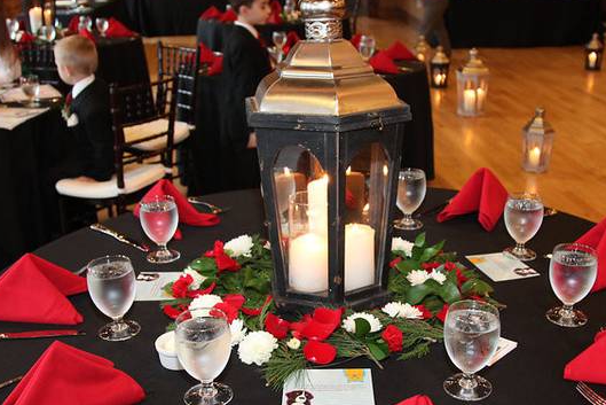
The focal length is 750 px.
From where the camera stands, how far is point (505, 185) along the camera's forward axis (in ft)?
15.6

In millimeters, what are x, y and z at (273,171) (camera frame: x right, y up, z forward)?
(-51, 52, 1305)

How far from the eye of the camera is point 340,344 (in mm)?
1331

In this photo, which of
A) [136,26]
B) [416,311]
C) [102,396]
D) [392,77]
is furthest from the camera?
[136,26]

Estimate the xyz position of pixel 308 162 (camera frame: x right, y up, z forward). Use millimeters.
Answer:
(10, 68, 1303)

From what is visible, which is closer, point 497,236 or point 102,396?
point 102,396

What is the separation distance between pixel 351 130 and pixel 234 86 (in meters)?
2.92

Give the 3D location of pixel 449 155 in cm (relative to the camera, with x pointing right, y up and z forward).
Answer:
(108, 34, 556)

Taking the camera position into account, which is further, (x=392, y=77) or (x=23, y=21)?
(x=23, y=21)

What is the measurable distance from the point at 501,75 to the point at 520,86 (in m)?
0.79

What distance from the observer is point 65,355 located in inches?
46.7

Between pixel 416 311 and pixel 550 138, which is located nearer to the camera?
pixel 416 311

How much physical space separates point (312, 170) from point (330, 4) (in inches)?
10.9

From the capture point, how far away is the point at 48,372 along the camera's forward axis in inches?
45.6

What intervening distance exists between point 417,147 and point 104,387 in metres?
3.63

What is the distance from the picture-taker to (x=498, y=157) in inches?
215

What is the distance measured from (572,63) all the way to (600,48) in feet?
2.26

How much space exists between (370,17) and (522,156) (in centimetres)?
1059

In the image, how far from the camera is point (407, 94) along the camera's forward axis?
4.32 meters

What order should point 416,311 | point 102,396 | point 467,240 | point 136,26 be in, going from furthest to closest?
point 136,26 → point 467,240 → point 416,311 → point 102,396

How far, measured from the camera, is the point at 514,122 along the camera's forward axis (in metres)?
6.61

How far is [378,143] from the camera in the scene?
1306 millimetres

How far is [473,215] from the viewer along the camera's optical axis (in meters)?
1.99
